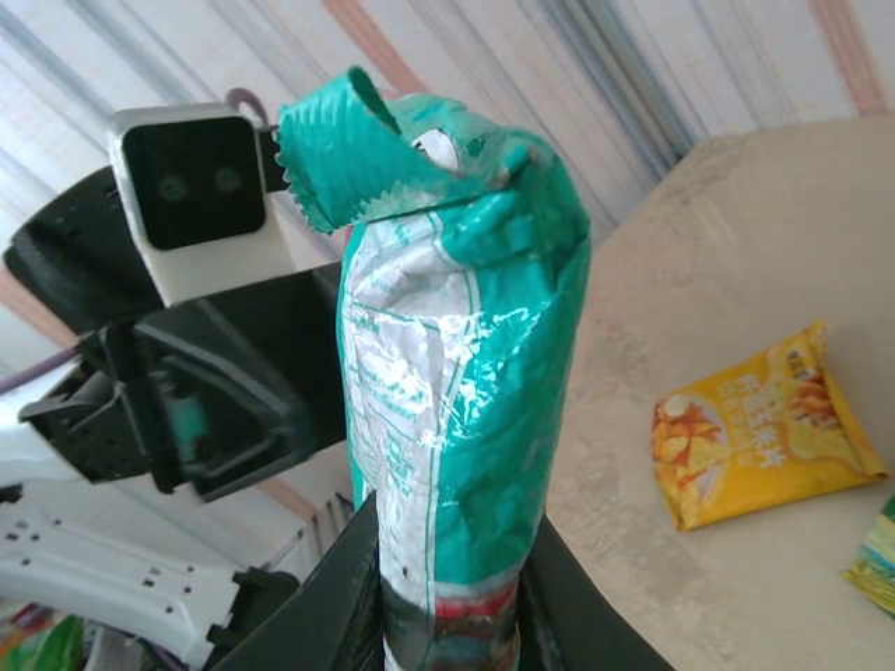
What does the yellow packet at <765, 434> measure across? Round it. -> about 5 in
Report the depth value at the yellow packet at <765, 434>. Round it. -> about 15 in
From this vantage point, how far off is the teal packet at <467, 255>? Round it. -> about 2 in
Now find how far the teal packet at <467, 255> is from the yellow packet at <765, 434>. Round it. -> about 16 in
